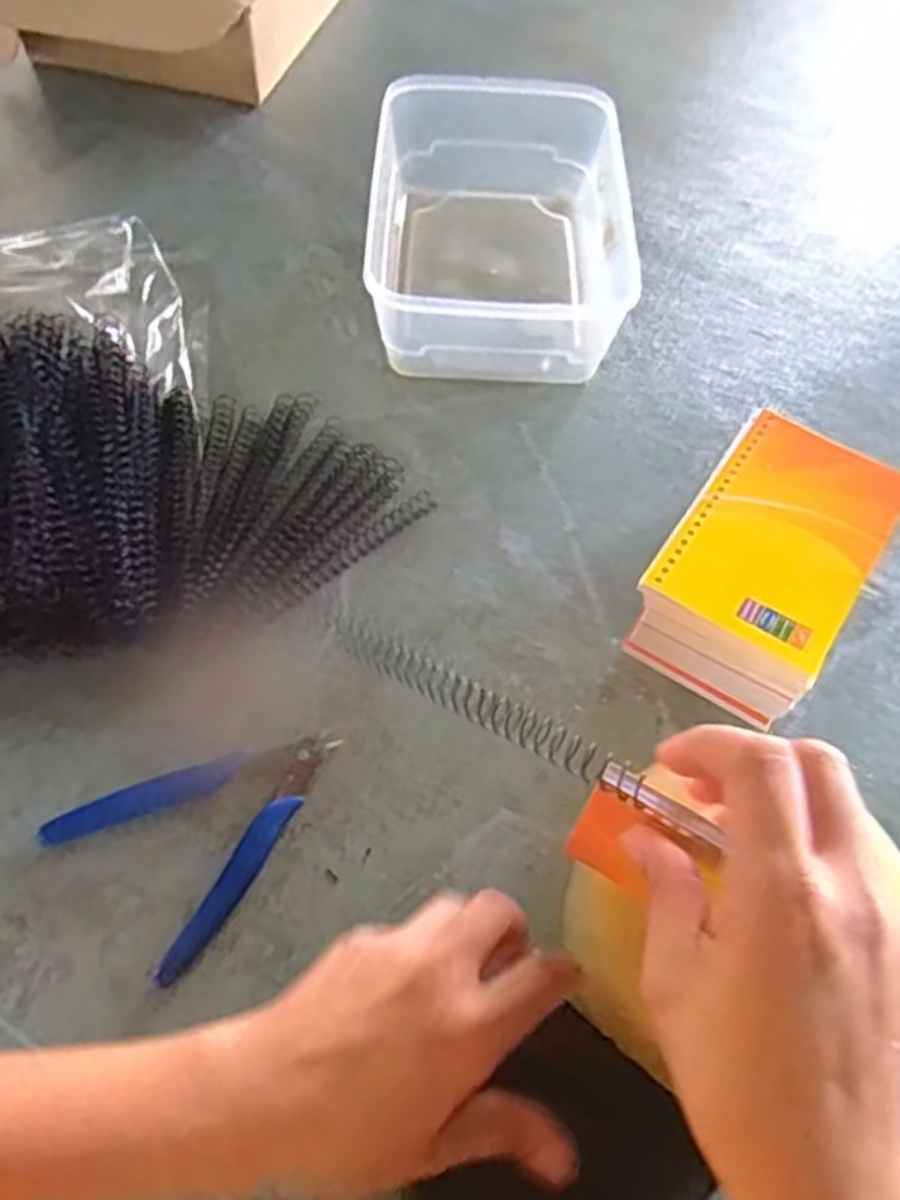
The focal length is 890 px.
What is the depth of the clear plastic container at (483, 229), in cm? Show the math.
Endpoints: (501, 78), (501, 382)
True span ≈ 19.9 cm
Span in the image = 382 - 78 = 304 px
Depth = focal length · true span / span in the image = 890 · 19.9 / 304 = 58.3 cm
